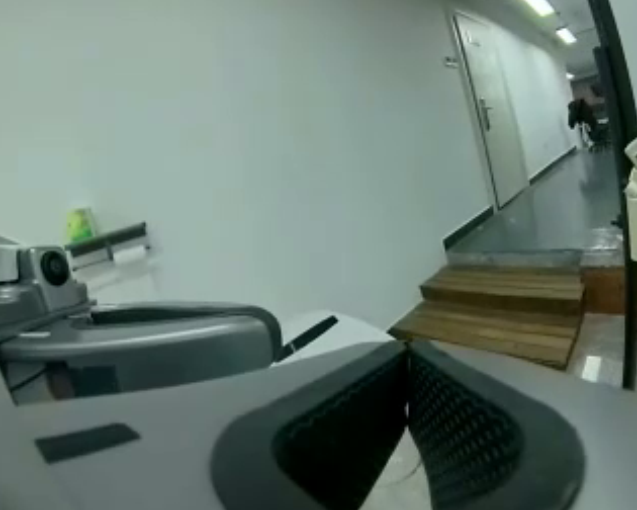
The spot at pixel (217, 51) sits 125 cm from the camera.
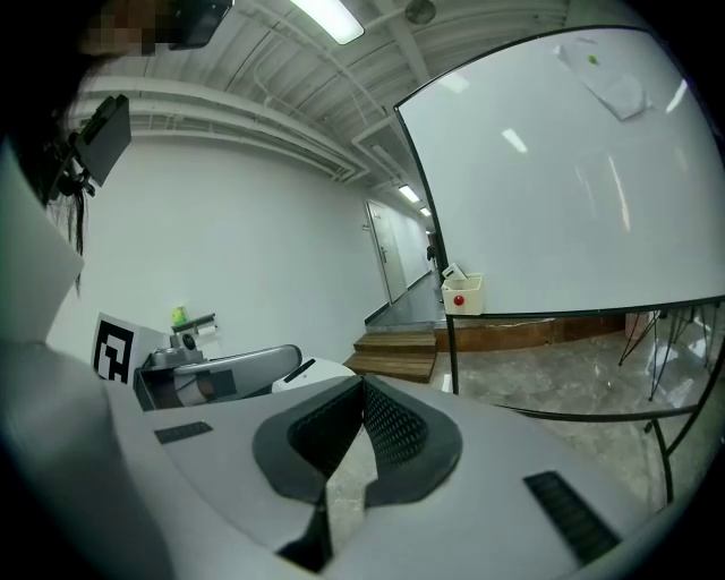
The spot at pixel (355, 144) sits 176 cm from the camera.
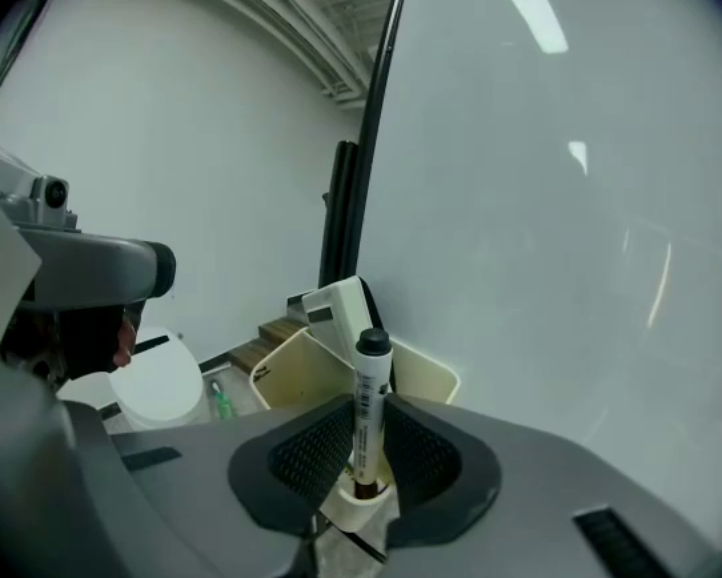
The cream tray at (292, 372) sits 16 cm from the camera.
